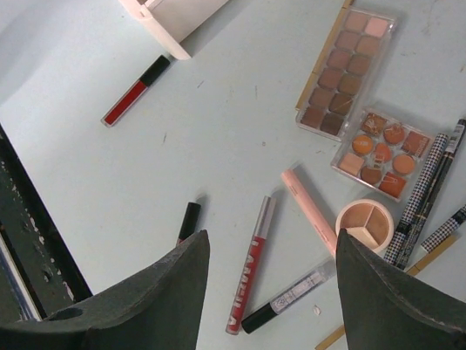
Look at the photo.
<question>left or right: which way does the red gloss tube at [267, 206] go to reach the round compact at [365, 217]?</question>
<answer>right</answer>
<question>The red gloss tube at [267, 206] is where the small palette at [383, 150] has to end up. Which way does it move, left or right?</question>
<answer>left</answer>
<question>After a forward step of 20 cm, would the gripper's fingertips sit beyond the red gloss tube at [267, 206]? Answer yes or no.</question>
<answer>yes</answer>
<question>is the red gloss tube at [267, 206] down or up from the small palette at [383, 150] in the photo? one word answer</question>
<answer>down</answer>
